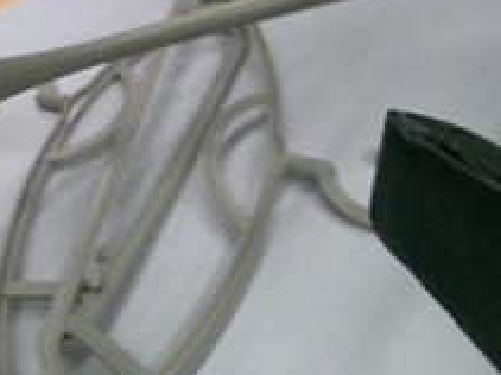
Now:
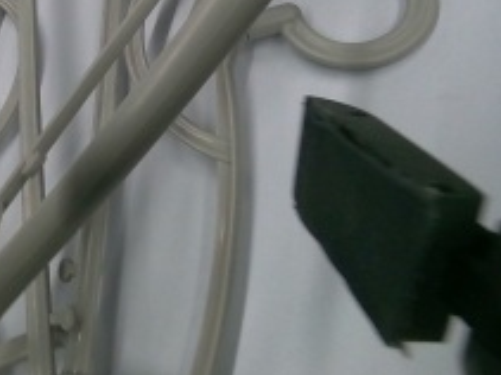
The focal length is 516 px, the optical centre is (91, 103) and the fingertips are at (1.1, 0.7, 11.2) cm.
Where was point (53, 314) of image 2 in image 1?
[87, 274]
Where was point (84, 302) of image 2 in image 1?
[110, 277]
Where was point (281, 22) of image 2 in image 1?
[320, 172]
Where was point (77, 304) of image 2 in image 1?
[105, 276]
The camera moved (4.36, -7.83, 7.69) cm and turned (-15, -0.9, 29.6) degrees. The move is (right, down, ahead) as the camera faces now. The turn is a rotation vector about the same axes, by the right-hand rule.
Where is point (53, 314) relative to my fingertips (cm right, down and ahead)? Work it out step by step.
In image 1: (87, 274)
Lens distortion: small
With the camera's turn undone = (87, 274) rotated by (15, 0.9, -29.6) degrees = (143, 118)
Parallax in y = 118 − 314 = -196 px
Pixels from centre = 118 − 103 = 15 px
Depth = (focal length × move down − pixels from centre × move ahead) / parallax = (516 × (-7.83) − 15 × 7.69) / (-196) = (-4040.28 − 115.35) / (-196) = -4155.63 / (-196) = 21.2 cm
Right of the camera = (x − centre x) × depth / focal length = (53 − 91) × 21.2 / 516 = -1.6 cm
Down from the camera = (y − centre y) × depth / focal length = (314 − 103) × 21.2 / 516 = 8.7 cm
Offset = (right, down, depth) − fingertips = (-1.6, 8.7, 21.2) − (1.1, 0.7, 11.2) = (-2.7, 8.0, 10.0) cm
Would the fingertips close on that exact spot? no
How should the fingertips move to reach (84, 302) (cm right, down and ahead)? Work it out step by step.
In image 1: (110, 277)
Lens distortion: small
With the camera's turn undone = (110, 277) rotated by (15, 0.9, -29.6) degrees = (163, 109)
Parallax in y = 109 − 302 = -193 px
Pixels from centre = 109 − 103 = 6 px
Depth = (focal length × move down − pixels from centre × move ahead) / parallax = (516 × (-7.83) − 6 × 7.69) / (-193) = (-4040.28 − 46.14) / (-193) = -4086.42 / (-193) = 21.2 cm
Right of the camera = (x − centre x) × depth / focal length = (84 − 91) × 21.2 / 516 = -0.3 cm
Down from the camera = (y − centre y) × depth / focal length = (302 − 103) × 21.2 / 516 = 8.2 cm
Offset = (right, down, depth) − fingertips = (-0.3, 8.2, 21.2) − (1.1, 0.7, 11.2) = (-1.4, 7.5, 10.0) cm
Would the fingertips close on that exact spot? no
